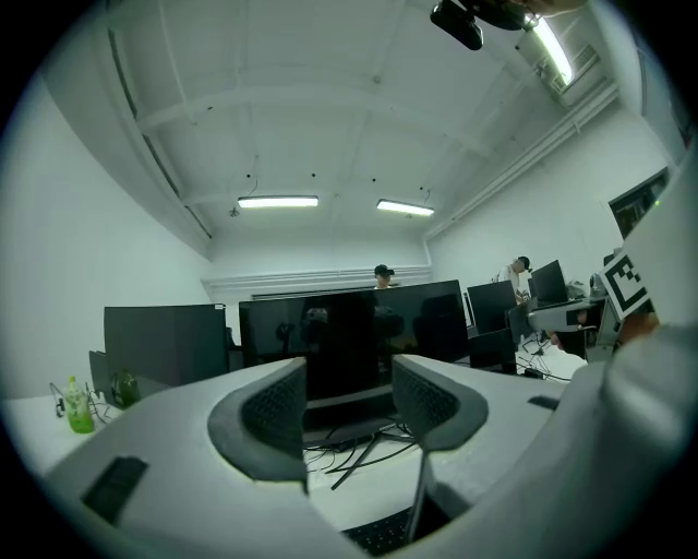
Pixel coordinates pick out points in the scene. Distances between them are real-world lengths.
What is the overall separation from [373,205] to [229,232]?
10.944ft

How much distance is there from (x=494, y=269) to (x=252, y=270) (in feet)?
16.32

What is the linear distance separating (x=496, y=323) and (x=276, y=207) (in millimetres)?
3685

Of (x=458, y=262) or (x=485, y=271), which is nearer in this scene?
(x=485, y=271)

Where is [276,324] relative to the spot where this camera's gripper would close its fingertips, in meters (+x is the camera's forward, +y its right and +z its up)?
(0.222, -0.168, -0.049)

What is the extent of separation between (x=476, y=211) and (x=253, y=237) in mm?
4966

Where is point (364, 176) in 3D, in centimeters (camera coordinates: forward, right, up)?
(270.2, 25.7, 183.4)

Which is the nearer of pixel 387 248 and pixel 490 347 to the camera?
pixel 490 347

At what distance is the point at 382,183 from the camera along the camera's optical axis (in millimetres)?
2910

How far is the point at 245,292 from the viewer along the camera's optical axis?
3.25 m

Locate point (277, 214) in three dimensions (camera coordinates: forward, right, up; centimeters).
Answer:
(315.7, -152.3, 132.0)

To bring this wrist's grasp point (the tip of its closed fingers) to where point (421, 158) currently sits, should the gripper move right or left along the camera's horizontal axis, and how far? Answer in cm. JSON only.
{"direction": "right", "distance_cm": 122.5}

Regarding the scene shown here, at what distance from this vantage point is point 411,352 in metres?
0.39

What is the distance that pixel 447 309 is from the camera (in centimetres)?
43.8

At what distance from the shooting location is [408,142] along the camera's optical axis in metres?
2.08

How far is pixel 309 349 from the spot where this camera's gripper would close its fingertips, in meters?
0.27

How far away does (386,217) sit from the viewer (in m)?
3.74

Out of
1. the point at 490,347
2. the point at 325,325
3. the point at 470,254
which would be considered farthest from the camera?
the point at 470,254

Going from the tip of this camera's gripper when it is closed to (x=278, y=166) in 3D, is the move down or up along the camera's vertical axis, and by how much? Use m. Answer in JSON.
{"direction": "up", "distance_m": 1.817}

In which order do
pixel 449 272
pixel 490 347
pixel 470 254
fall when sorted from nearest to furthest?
1. pixel 490 347
2. pixel 470 254
3. pixel 449 272

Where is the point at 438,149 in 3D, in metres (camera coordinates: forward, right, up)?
(2.161, 1.487, 2.168)

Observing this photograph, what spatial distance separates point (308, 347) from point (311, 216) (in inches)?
136.51

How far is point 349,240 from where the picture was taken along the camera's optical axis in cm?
381.5

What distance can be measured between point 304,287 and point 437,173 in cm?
362.1

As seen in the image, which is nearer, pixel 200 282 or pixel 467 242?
pixel 200 282

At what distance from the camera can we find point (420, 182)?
114.89 inches

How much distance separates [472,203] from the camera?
2.67m
